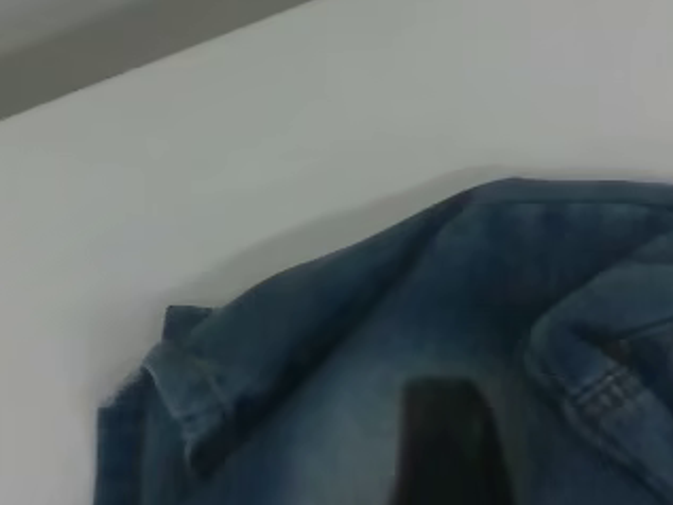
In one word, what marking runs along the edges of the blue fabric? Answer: Stitching
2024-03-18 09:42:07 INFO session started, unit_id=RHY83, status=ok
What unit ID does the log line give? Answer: RHY83
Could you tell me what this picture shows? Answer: A crumpled piece of blue denim clothing lies on a white surface, with a blurry dark shape in front of it at the bottom.
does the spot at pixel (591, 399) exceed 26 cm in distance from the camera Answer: Yes
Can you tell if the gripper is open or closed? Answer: No, it's unclear
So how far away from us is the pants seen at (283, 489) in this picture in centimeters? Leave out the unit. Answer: 45.6
